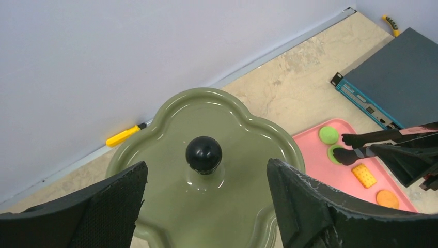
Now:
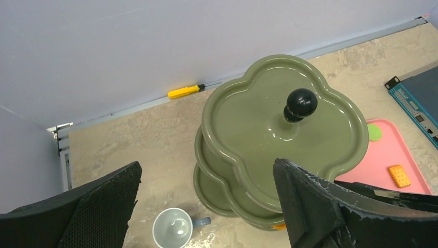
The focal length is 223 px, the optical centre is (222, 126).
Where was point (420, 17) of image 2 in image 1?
[349, 7]
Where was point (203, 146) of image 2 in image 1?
hidden
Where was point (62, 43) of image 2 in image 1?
out of view
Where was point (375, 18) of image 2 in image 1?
[307, 17]
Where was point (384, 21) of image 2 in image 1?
[316, 18]
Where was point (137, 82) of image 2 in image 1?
[62, 141]
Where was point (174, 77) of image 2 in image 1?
[107, 124]
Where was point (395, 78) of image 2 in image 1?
[338, 74]
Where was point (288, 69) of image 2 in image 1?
[205, 106]
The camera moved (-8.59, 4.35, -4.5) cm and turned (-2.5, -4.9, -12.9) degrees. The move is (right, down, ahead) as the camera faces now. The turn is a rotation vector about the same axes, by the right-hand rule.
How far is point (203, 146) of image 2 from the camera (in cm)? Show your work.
Same point in image 1: hidden, so can't triangulate
Depth ≈ 38.3 cm
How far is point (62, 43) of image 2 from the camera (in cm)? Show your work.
Same point in image 1: out of view, so can't triangulate
Depth ≈ 37.8 cm
